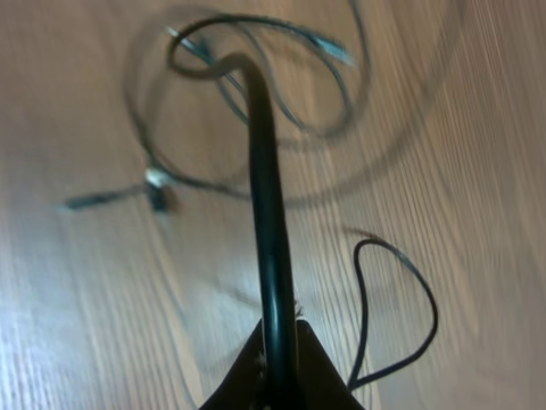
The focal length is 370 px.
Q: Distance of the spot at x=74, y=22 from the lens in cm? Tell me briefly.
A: Roughly 33.1 cm.
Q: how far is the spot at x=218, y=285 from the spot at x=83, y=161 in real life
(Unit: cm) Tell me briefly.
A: Around 16.1 cm, point to point.
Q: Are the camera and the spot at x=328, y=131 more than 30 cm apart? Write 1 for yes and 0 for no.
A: 1
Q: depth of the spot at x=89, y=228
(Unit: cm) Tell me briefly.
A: 32.5 cm or so.
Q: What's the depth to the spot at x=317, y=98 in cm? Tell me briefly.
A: 36.0 cm from the camera.
